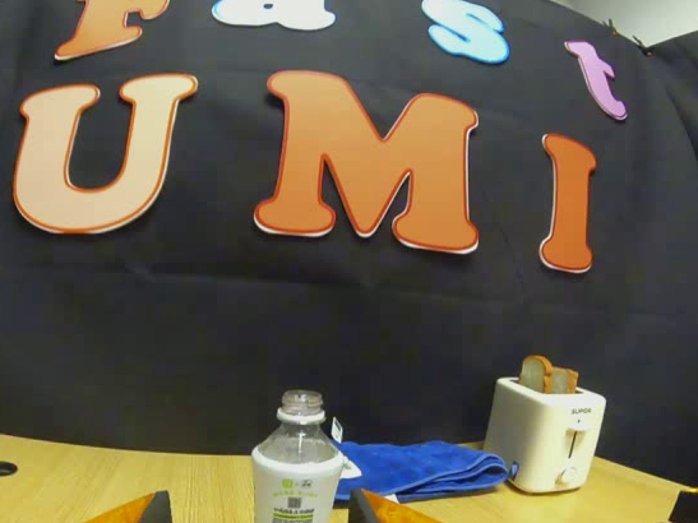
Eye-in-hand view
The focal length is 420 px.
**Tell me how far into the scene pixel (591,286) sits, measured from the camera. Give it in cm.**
76.0 cm

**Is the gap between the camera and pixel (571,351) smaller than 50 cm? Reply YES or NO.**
NO

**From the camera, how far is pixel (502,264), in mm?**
681 mm

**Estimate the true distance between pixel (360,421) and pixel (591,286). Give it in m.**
0.575 m

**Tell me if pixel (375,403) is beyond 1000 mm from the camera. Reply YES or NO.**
NO

